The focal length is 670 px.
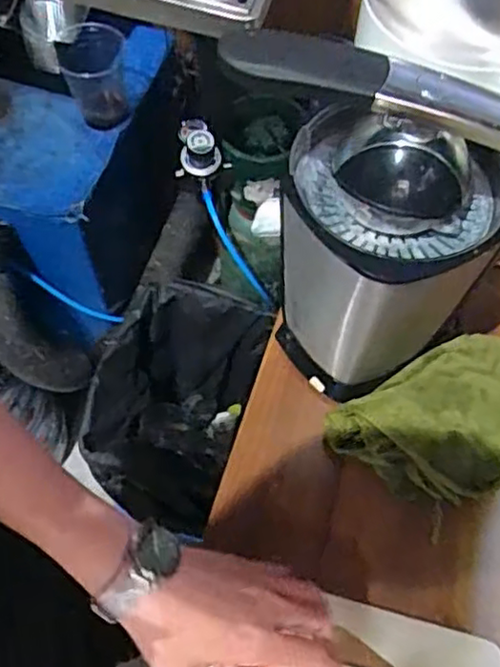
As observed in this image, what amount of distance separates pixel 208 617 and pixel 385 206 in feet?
0.931

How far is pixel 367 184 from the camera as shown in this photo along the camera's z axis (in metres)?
0.451

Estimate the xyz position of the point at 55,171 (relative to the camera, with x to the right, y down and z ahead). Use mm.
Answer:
(-268, -225, 943)

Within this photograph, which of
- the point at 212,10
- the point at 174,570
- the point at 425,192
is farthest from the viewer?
the point at 212,10

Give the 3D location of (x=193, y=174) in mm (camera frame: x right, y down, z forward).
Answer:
(-78, -220, 935)

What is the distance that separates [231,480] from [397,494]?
0.142 metres

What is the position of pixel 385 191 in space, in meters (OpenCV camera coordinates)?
(0.091, -0.096, 0.451)

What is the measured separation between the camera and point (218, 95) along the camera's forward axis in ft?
3.443

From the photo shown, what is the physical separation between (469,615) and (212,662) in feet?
0.797

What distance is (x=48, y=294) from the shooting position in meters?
1.012

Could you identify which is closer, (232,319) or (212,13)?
(212,13)

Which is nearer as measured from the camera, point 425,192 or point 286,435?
point 425,192

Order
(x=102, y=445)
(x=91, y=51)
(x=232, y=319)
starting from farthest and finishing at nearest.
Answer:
(x=232, y=319) > (x=102, y=445) > (x=91, y=51)

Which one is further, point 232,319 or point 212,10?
point 232,319

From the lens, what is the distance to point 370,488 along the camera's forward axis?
572 millimetres

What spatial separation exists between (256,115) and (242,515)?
1.972 feet

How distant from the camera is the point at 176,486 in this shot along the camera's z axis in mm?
943

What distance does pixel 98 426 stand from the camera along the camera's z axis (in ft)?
3.220

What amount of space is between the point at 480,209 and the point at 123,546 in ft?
1.092

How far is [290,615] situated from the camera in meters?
0.401

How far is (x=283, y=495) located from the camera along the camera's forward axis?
1.815 ft

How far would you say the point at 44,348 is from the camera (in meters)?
0.969

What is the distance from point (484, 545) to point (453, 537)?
26 mm
